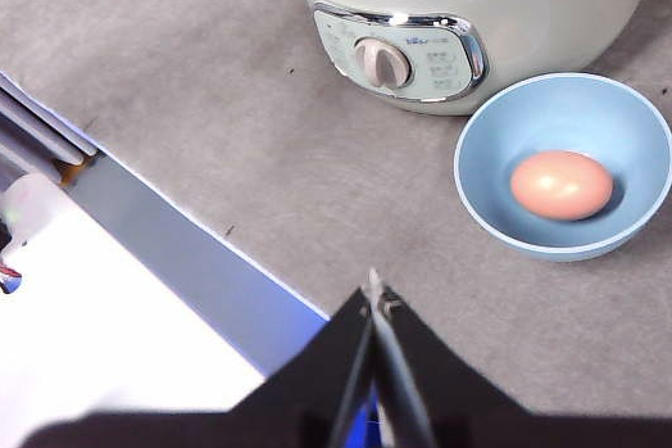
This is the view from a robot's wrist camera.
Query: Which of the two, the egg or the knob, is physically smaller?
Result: the knob
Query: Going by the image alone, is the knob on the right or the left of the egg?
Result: left
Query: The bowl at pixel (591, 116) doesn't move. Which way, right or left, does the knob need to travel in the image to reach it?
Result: right
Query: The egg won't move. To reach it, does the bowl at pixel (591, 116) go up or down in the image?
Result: down
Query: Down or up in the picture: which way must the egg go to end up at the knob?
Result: up
